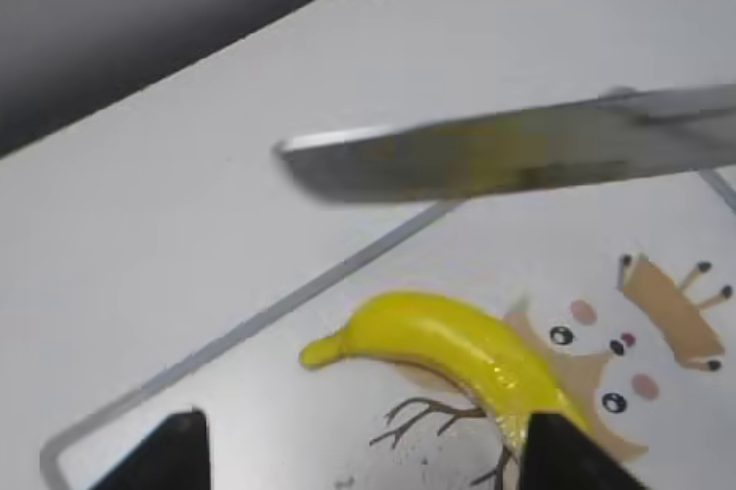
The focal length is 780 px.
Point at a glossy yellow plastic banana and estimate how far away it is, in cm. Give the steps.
Position in the image: (437, 333)
Edges: (349, 320), (578, 414)
Span in the image = √((578 − 349)² + (414 − 320)²) = 248 px
True span ≈ 11.0 cm
Distance from the camera = focal length × true span / span in the image = 780 × 11.0 / 248 = 34.6 cm
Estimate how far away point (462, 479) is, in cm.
36.0
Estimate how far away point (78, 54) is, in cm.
43.4
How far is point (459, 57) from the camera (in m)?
0.44
